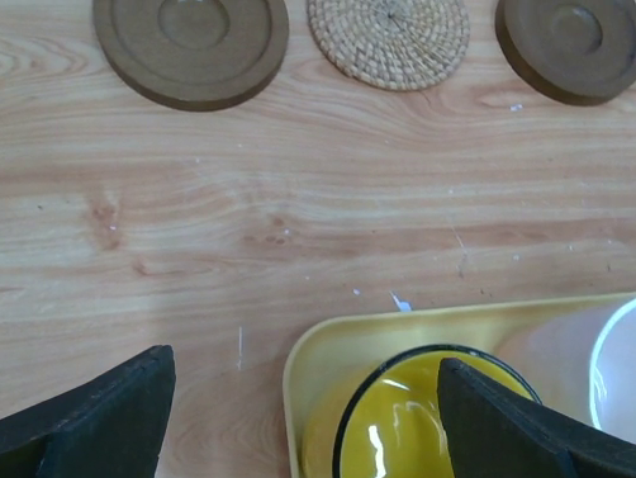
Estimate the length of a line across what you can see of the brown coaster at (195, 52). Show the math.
Physical span ≈ 9.9 cm
Edges: (105, 52), (284, 52)
Apparent span = 284 − 105 = 179 px
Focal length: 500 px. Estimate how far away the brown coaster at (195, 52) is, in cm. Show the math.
Distance = focal length × physical span ÷ apparent span = 500 × 9.9 ÷ 179 = 27.7 cm
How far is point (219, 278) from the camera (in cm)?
26.4
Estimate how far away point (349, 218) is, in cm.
28.4
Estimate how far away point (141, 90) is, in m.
0.273
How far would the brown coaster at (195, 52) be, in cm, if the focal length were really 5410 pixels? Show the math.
Distance = focal length × physical span ÷ apparent span = 5410 × 9.9 ÷ 179 = 299.2 cm
